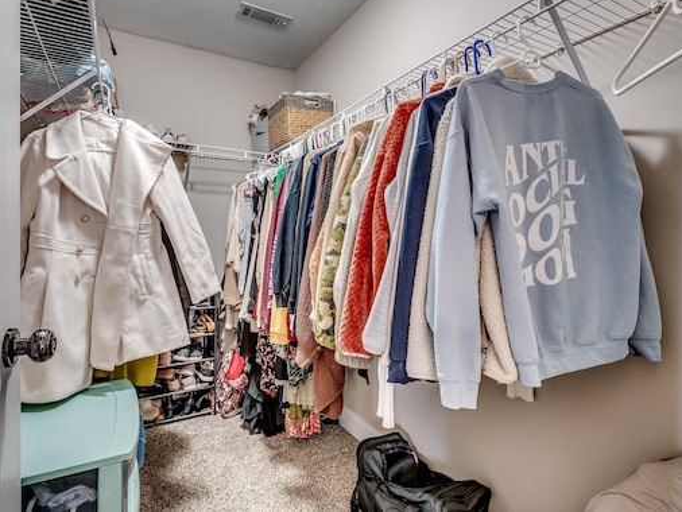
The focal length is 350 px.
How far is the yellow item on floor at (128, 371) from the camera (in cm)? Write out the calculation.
Opposite edges: (94, 379), (158, 363)
True size ≈ 26.2 cm
Size in pixels = sqrt((158 - 94)^2 + (379 - 363)^2) = 66 px
Distance = focal length * true size / size in pixels = 350 * 26.2 / 66 = 138.9 cm
